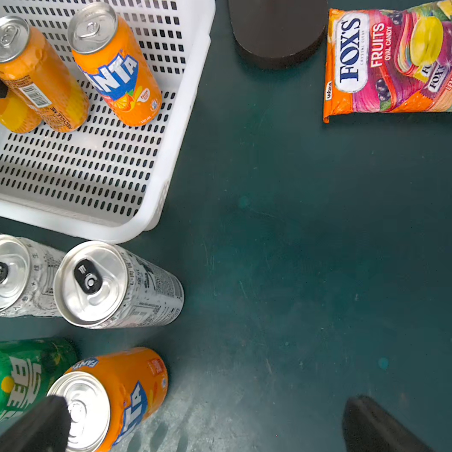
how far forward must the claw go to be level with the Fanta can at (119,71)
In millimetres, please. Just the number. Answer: 281
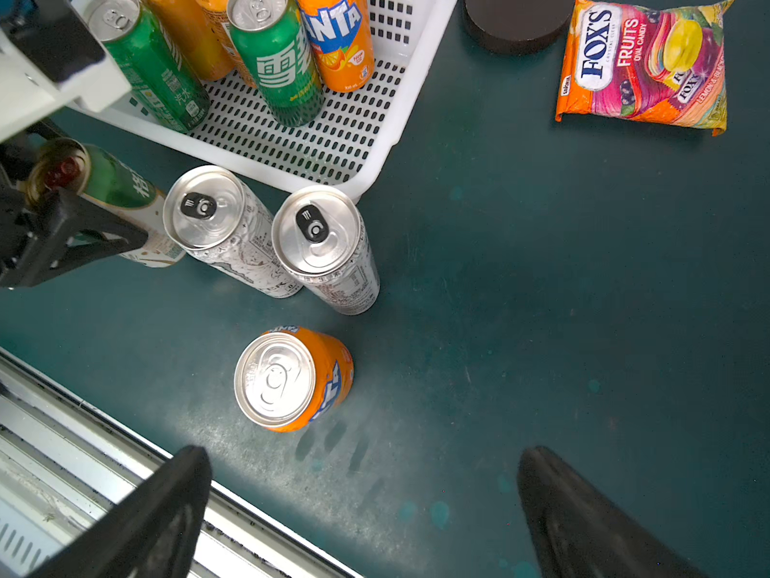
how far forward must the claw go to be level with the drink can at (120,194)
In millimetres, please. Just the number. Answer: 185
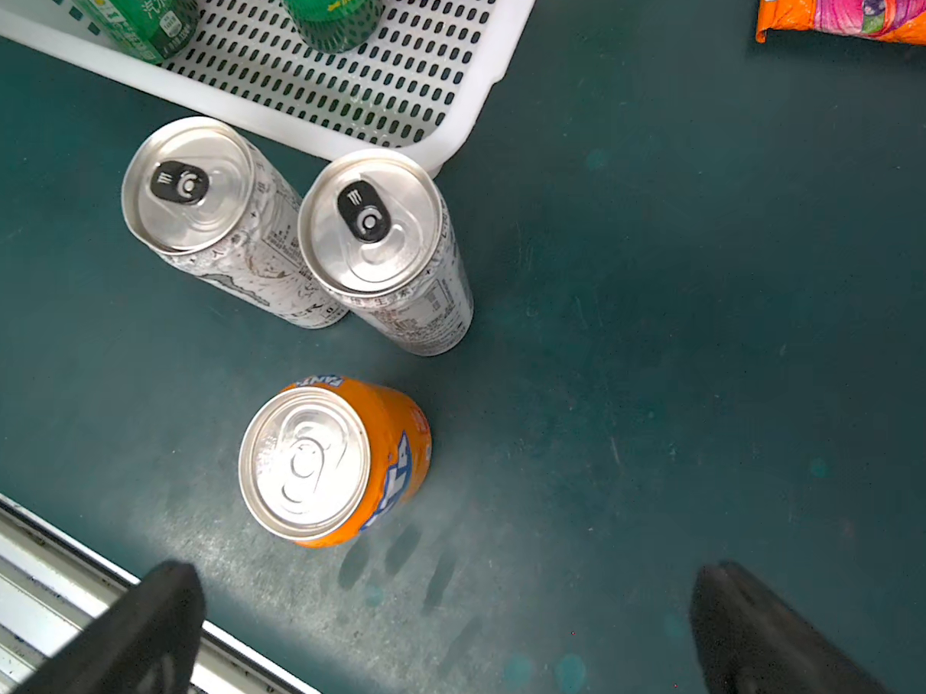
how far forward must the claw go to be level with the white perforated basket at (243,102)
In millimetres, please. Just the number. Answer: 205
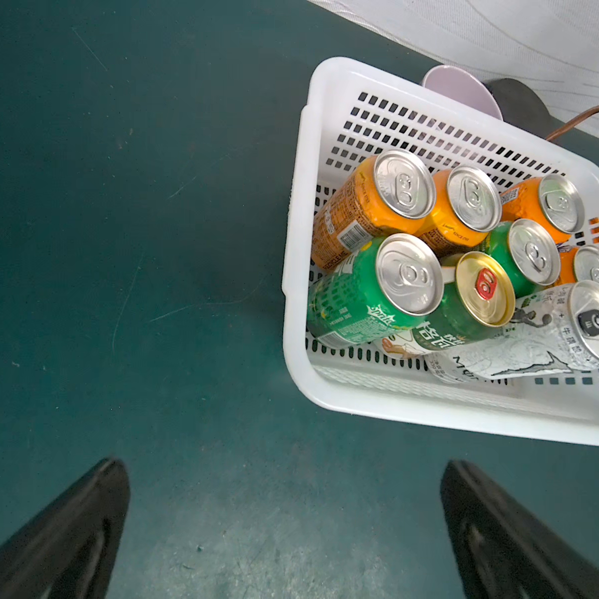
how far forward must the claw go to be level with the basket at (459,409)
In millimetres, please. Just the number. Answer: 105
